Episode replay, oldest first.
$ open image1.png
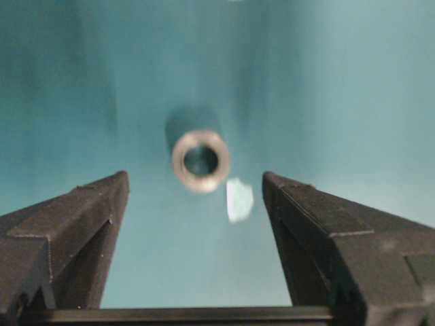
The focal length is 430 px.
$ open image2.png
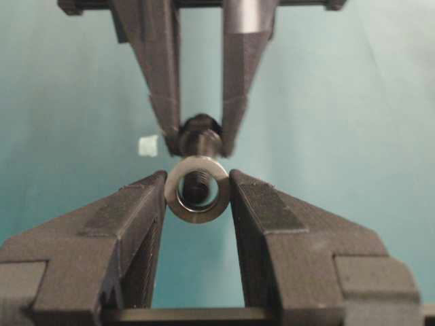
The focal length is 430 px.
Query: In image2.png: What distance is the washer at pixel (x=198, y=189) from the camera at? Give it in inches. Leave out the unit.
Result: 6.2
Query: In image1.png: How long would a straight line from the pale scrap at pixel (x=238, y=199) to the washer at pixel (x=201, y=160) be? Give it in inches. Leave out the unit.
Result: 1.0
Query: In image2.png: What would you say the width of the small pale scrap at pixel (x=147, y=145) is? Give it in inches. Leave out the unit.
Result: 0.5
